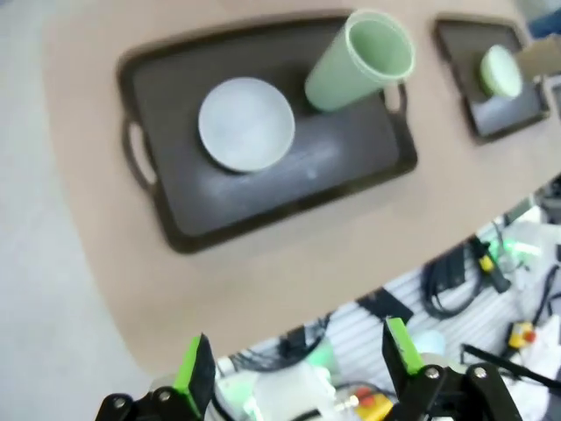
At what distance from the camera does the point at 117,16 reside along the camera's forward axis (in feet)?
1.164

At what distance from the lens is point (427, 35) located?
561 mm

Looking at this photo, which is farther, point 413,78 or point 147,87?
point 413,78

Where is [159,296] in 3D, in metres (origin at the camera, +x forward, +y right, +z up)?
(0.399, -0.155, -0.106)

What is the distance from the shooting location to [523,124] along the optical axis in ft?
2.189

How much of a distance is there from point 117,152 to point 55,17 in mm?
248

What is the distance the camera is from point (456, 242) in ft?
1.988

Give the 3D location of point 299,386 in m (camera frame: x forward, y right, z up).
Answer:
(0.507, 0.043, -0.298)

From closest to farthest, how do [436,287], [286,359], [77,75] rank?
[77,75]
[286,359]
[436,287]

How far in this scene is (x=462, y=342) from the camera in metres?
0.843

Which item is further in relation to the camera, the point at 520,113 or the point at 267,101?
the point at 520,113

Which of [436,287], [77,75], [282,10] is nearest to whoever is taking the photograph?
[77,75]

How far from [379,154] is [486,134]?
1.097 feet

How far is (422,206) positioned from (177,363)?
1.654 ft

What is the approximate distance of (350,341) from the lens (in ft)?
2.261

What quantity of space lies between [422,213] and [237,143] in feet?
1.238

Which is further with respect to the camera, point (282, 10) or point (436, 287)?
point (436, 287)

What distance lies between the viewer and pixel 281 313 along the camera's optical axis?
1.530 feet

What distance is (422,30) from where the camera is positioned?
55.7 centimetres

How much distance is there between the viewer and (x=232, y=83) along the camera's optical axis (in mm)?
404

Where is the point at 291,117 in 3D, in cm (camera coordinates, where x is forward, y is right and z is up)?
(42.3, 2.3, 13.6)

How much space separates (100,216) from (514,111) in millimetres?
966

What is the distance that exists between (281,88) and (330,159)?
13.0cm
